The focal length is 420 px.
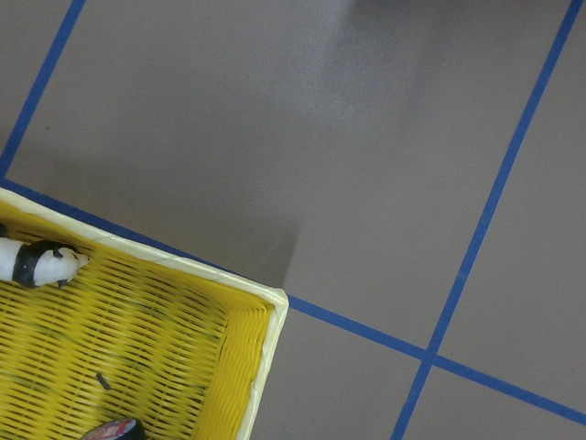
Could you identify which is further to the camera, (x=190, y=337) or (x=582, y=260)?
(x=582, y=260)

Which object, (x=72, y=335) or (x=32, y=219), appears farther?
(x=72, y=335)

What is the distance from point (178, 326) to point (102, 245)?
3.67 inches

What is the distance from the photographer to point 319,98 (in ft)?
1.218

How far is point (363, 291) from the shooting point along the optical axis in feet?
1.224

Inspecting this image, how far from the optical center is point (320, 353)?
369 millimetres

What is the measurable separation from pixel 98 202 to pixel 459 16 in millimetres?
358

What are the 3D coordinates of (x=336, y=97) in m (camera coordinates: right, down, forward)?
(0.038, -0.107, 0.372)

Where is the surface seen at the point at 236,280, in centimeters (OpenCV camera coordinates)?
(-3.9, 4.2, 28.9)

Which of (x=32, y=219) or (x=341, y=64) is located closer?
(x=32, y=219)

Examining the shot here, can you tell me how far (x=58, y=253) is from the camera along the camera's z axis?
0.314 metres

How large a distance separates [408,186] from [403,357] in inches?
5.97

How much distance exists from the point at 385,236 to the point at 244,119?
0.526 feet

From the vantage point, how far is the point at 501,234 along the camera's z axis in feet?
1.259

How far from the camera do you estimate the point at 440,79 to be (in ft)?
1.246

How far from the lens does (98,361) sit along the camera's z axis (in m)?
0.346

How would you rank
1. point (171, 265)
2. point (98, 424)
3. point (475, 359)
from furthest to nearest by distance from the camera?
point (475, 359) > point (98, 424) > point (171, 265)

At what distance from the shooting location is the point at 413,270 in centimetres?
37.7

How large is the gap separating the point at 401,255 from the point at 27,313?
1.045 ft

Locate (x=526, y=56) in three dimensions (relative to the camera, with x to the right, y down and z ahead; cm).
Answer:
(21.4, -14.9, 38.6)

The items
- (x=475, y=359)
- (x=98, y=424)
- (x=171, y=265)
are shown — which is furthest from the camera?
(x=475, y=359)

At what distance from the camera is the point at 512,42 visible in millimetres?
386

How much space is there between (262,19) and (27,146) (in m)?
0.225
